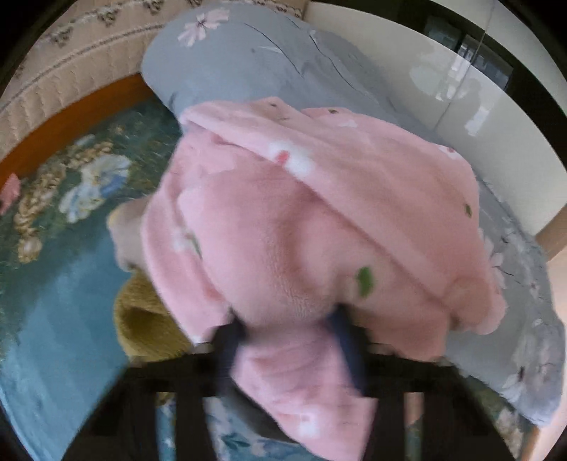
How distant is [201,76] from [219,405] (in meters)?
0.576

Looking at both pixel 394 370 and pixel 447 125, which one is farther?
pixel 447 125

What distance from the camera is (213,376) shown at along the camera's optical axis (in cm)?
6.7

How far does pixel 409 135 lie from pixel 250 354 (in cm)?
22.9

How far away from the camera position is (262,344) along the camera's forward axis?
10.3cm

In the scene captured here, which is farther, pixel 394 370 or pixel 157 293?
pixel 157 293

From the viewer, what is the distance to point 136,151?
0.389m

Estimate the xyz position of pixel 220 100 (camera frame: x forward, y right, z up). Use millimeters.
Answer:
(340, -130, 289)

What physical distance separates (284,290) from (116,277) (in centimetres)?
29.6

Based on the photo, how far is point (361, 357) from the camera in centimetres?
7.0

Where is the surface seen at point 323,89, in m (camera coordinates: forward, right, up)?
(0.387, 0.080, 0.353)

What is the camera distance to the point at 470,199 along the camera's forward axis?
0.439ft

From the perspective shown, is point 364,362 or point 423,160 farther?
point 423,160

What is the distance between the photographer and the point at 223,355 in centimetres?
7.4

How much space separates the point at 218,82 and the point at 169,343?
0.455 m

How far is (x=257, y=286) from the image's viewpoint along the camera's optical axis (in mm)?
97

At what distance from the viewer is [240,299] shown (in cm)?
9.8
